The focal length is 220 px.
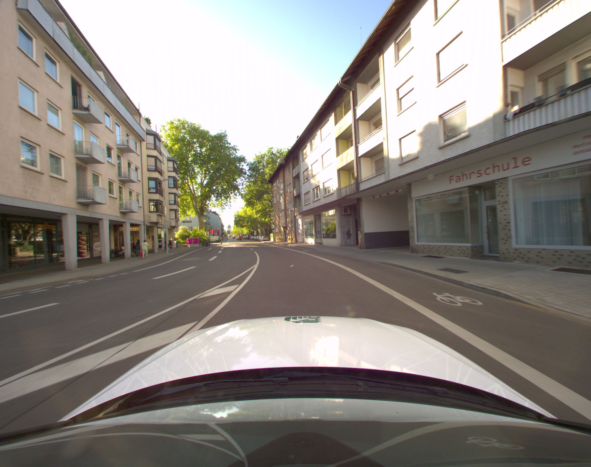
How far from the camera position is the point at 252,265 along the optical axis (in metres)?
10.6

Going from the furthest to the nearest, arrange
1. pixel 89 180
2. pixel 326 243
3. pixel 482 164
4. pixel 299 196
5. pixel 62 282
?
1. pixel 299 196
2. pixel 326 243
3. pixel 89 180
4. pixel 62 282
5. pixel 482 164

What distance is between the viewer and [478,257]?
8.75m

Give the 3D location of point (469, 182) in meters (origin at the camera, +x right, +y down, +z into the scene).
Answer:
(6.84, -1.96, 8.92)

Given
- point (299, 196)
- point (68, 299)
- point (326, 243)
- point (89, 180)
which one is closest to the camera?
point (68, 299)

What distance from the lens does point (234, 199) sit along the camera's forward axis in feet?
206

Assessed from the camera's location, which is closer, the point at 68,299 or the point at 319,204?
the point at 68,299

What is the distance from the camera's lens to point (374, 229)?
53.8ft

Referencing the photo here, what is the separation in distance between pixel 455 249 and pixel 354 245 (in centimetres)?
878

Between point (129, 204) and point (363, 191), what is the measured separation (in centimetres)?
2178

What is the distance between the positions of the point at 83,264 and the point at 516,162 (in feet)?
78.6

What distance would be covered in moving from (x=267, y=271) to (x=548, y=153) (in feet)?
32.0

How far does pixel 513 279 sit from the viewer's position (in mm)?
5507

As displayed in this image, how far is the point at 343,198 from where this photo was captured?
1743 cm

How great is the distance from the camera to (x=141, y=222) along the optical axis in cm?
2432

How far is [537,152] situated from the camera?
693 centimetres

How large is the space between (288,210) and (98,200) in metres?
24.3

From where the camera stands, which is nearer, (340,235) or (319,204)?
(340,235)

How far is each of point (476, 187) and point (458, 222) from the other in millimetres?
3878

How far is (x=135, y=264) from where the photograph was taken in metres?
14.9

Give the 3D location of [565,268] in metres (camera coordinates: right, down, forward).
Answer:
(7.29, 0.99, 6.06)

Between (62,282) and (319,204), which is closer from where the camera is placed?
(62,282)

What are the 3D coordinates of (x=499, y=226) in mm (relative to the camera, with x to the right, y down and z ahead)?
(7219, -192, 8001)
